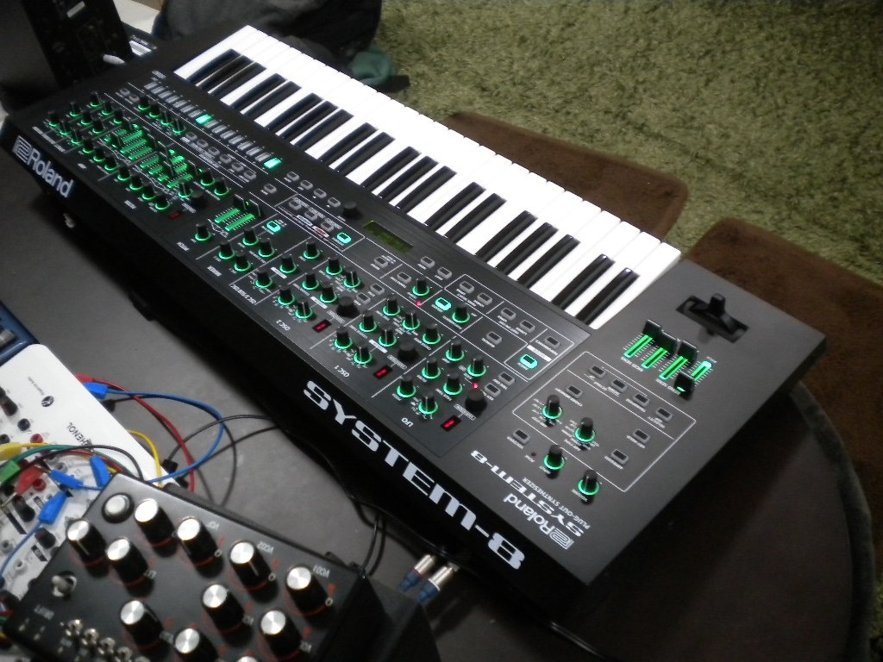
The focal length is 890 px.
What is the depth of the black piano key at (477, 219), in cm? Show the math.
Edge pixels: (448, 239), (500, 196)
Actual size ≈ 6.6 cm
Size in the image = √((500 − 448)² + (239 − 196)²) = 67 px
Distance from the camera = focal length × actual size ÷ size in the image = 890 × 6.6 ÷ 67 = 87.7 cm
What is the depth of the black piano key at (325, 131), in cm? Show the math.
Edge pixels: (297, 147), (347, 113)
Actual size ≈ 6.8 cm
Size in the image = √((347 − 297)² + (147 − 113)²) = 60 px
Distance from the camera = focal length × actual size ÷ size in the image = 890 × 6.8 ÷ 60 = 100.9 cm
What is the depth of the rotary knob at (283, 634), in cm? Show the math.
Edge pixels: (267, 611), (294, 656)
Actual size ≈ 3.1 cm
Size in the image = √((294 − 267)² + (656 − 611)²) = 52 px
Distance from the camera = focal length × actual size ÷ size in the image = 890 × 3.1 ÷ 52 = 53.1 cm
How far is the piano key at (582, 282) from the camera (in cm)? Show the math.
Edge pixels: (556, 305), (608, 257)
Actual size ≈ 6.5 cm
Size in the image = √((608 − 556)² + (305 − 257)²) = 71 px
Distance from the camera = focal length × actual size ÷ size in the image = 890 × 6.5 ÷ 71 = 81.5 cm
